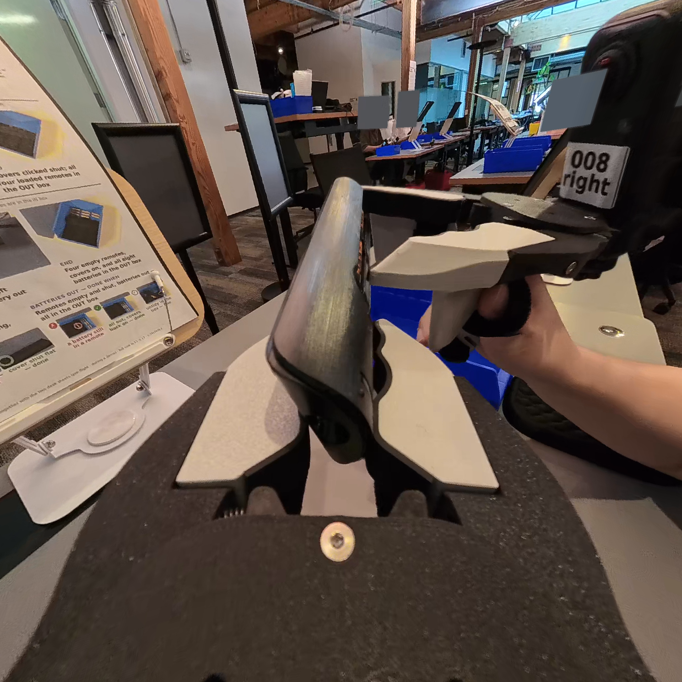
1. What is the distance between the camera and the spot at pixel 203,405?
~80 mm
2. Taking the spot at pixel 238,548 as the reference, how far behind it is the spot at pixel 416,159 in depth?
~3889 mm
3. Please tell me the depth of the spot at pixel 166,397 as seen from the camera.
~481 mm
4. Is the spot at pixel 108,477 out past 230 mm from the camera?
Yes
